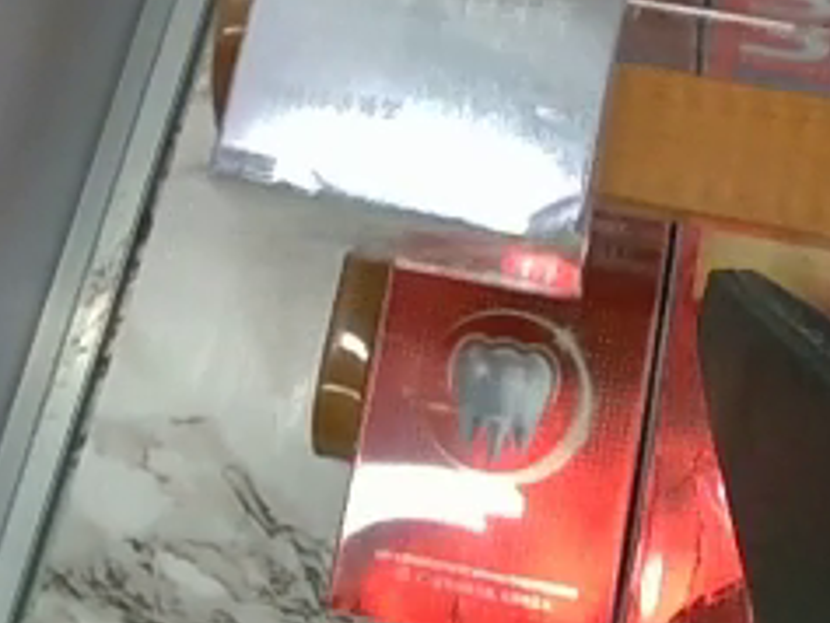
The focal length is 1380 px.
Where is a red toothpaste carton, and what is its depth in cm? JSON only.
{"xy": [495, 460], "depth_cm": 27.3}
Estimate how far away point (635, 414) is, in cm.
27.2
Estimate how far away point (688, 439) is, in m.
0.270
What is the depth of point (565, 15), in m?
0.155
